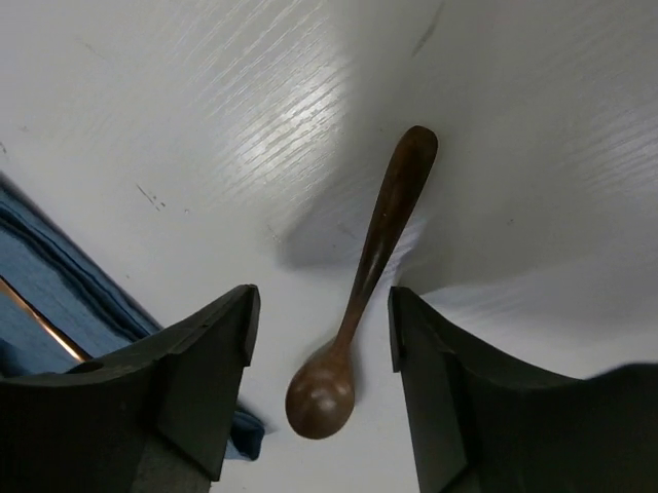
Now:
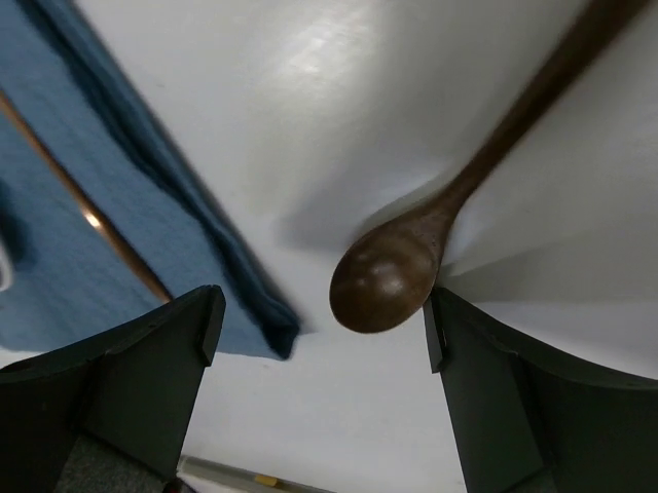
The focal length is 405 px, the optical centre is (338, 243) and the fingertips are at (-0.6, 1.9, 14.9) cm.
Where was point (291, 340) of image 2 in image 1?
[259, 441]
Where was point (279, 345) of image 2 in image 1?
[249, 448]
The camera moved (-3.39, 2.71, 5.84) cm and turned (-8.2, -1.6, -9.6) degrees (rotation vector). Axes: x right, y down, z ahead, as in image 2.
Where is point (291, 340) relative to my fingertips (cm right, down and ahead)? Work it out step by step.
In image 1: (259, 441)
Lens distortion: small
Corrected for the turn = (259, 441) rotated by (8.2, 1.6, 9.6) degrees = (249, 359)
Parallax in x = 249 − 291 = -42 px
Pixels from centre = 249 − 338 = -89 px
Depth = (focal length × move right − pixels from centre × move ahead) ÷ parallax = (405 × (-3.39) − (-89) × 5.84) ÷ (-42) = (-1372.95 − (-519.76)) ÷ (-42) = -853.19 ÷ (-42) = 20.3 cm
Right of the camera = (x − centre x) × depth ÷ focal length = (291 − 338) × 20.3 ÷ 405 = -2.4 cm
Down from the camera = (y − centre y) × depth ÷ focal length = (340 − 243) × 20.3 ÷ 405 = 4.9 cm
From the fingertips = (right, down, depth) − fingertips = (-2.4, 4.9, 20.3) − (-0.6, 1.9, 14.9) = (-1.8, 3.0, 5.4) cm
Is that point where the fingertips would close? no
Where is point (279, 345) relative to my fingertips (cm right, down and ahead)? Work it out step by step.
In image 1: (249, 448)
Lens distortion: small
Corrected for the turn = (249, 448) rotated by (8.2, 1.6, 9.6) degrees = (239, 364)
Parallax in x = 239 − 279 = -40 px
Pixels from centre = 239 − 338 = -99 px
Depth = (focal length × move right − pixels from centre × move ahead) ÷ parallax = (405 × (-3.39) − (-99) × 5.84) ÷ (-40) = (-1372.95 − (-578.16)) ÷ (-40) = -794.79 ÷ (-40) = 19.9 cm
Right of the camera = (x − centre x) × depth ÷ focal length = (279 − 338) × 19.9 ÷ 405 = -2.9 cm
Down from the camera = (y − centre y) × depth ÷ focal length = (345 − 243) × 19.9 ÷ 405 = 5.0 cm
From the fingertips = (right, down, depth) − fingertips = (-2.9, 5.0, 19.9) − (-0.6, 1.9, 14.9) = (-2.3, 3.1, 5.0) cm
Is that point where the fingertips would close? no
